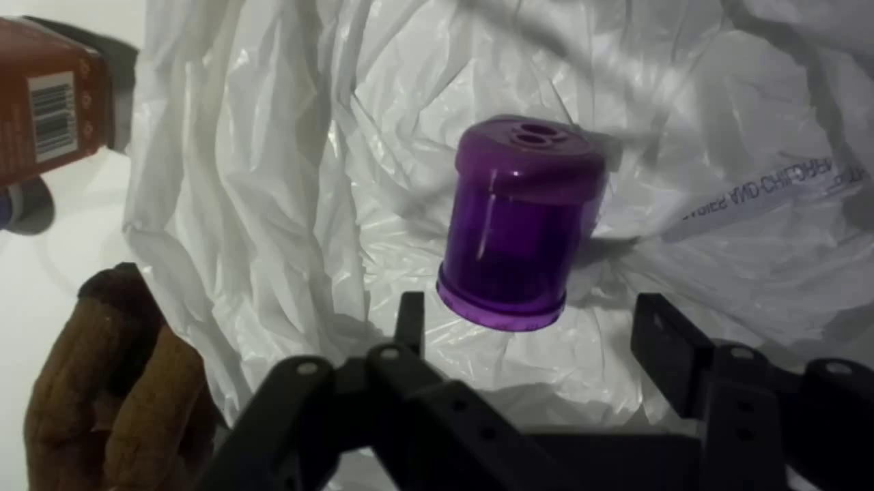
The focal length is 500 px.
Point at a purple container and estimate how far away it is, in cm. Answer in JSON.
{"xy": [529, 164], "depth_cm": 13.7}
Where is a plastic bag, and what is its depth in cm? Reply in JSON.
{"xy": [311, 99], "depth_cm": 16.5}
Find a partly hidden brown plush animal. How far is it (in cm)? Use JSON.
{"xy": [119, 420], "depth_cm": 20.2}
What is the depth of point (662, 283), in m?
0.186
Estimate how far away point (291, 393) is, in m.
0.104
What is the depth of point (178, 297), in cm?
19.3
